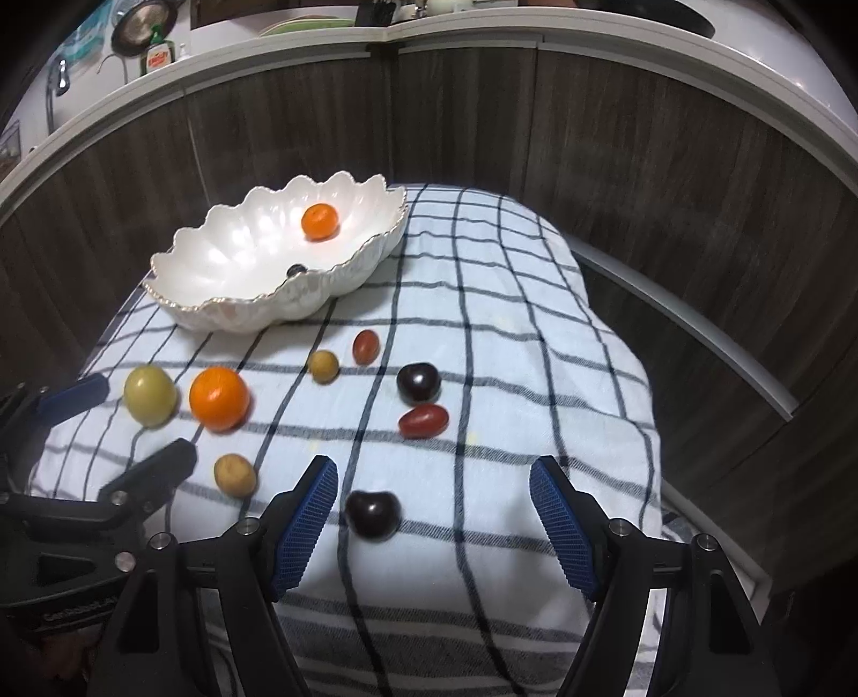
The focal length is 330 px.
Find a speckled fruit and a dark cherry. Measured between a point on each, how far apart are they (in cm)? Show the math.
Speckled fruit: pixel (323, 364), depth ≈ 21.7 cm
Dark cherry: pixel (374, 514), depth ≈ 14.6 cm
Difference in the image plane ≈ 8.6 cm
Depth difference = 21.7 - 14.6 = 7.1 cm
Straight-line distance = √(difference in the image plane² + depth difference²) = √(8.6² + 7.1²) = 11.2 cm
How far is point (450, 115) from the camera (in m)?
0.496
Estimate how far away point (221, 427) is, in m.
0.187
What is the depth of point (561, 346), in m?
0.239
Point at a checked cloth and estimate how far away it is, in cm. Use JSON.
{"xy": [466, 603], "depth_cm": 12.6}
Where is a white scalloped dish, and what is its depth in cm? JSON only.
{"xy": [221, 276], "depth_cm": 31.7}
